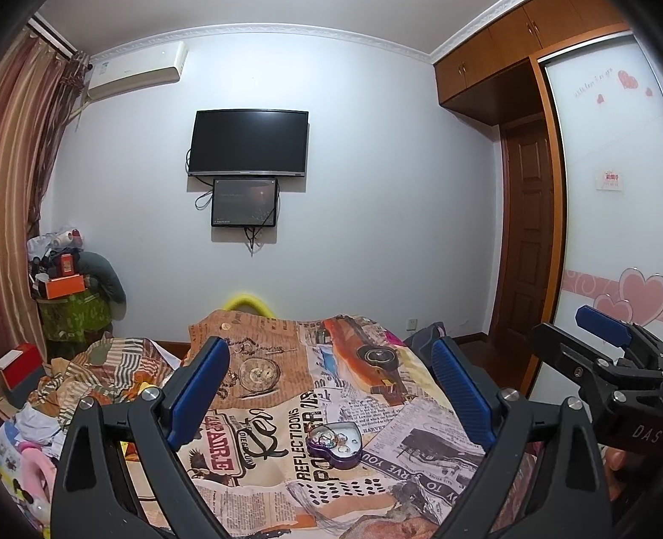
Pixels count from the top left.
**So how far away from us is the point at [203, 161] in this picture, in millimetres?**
It's about 1336 millimetres away.

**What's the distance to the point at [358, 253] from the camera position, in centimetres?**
The camera is 174.0 centimetres from the point at [358, 253].

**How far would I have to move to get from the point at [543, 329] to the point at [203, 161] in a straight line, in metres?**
They're about 1.661 metres apart.

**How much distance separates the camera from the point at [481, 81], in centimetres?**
119.0 centimetres.

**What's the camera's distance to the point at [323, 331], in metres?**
About 1.035 metres from the camera.

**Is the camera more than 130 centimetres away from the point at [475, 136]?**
yep

